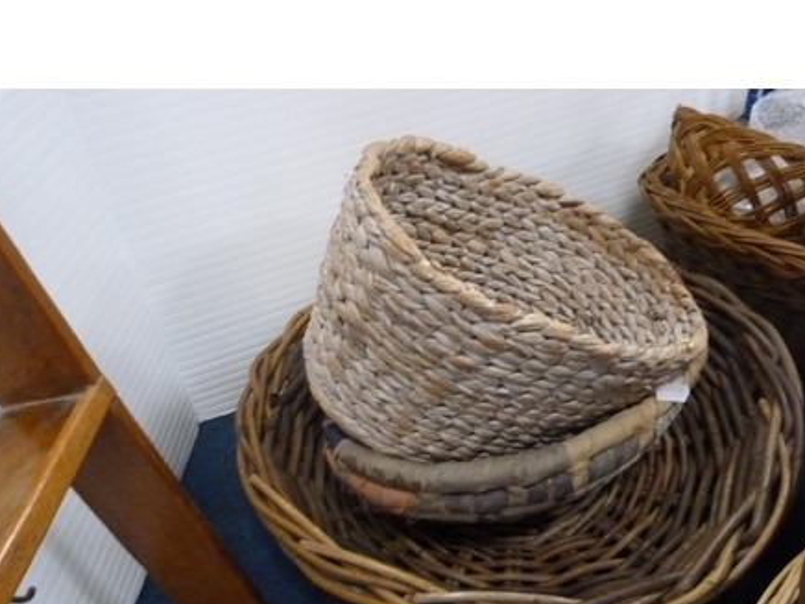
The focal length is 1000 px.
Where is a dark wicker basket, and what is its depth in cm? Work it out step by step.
Pixel: (564, 547)
Endpoints: (270, 531), (796, 475)
Apparent span = √((796 − 270)² + (531 − 475)²) = 529 px
Physical span ≈ 55.0 cm
Depth = focal length × physical span ÷ apparent span = 1000 × 55.0 ÷ 529 = 104.0 cm
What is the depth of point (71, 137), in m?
1.057
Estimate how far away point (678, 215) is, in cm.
117.0
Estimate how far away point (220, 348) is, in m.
1.295
